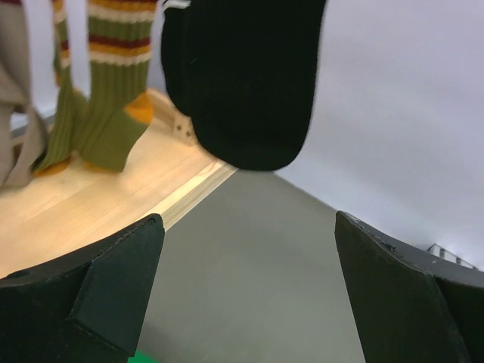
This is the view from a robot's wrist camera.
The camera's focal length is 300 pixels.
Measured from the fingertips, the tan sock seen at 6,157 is 15.0 inches away.
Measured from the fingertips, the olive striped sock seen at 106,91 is 12.9 inches away.
